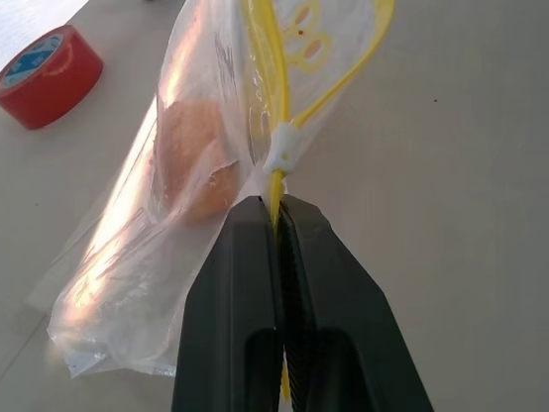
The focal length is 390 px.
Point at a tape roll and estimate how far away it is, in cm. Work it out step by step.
Position in the image: (54, 72)
Endpoints: (8, 112), (87, 44)
Span in the image = √((87 − 8)² + (112 − 44)²) = 104 px
True span ≈ 10.9 cm
Distance = focal length × true span ÷ span in the image = 390 × 10.9 ÷ 104 = 40.9 cm
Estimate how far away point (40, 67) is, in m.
0.391
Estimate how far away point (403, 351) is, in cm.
5.8
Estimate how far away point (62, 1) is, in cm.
73.0
